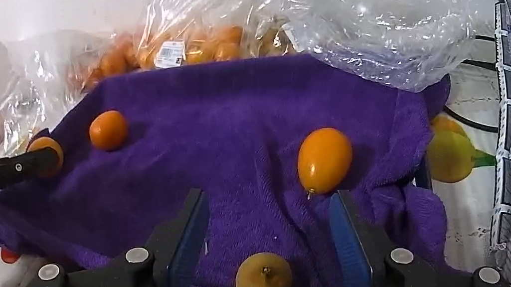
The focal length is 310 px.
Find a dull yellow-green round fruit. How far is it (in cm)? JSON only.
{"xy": [264, 275], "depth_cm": 12.2}
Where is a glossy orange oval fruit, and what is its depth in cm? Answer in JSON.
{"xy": [325, 151], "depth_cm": 17.2}
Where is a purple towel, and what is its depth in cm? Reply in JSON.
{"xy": [223, 128], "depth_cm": 25.5}
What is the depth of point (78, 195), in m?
0.226
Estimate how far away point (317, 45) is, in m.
0.254
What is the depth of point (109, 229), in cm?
18.9
